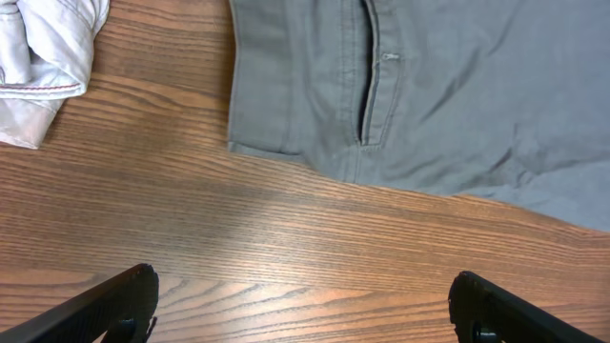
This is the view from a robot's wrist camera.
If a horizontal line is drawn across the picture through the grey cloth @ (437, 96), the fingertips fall below it.
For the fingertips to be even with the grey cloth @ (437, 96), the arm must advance 8 in.
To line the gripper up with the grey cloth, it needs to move 5 in to the right.
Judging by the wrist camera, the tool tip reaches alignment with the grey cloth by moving up.
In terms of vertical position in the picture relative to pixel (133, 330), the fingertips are further up.
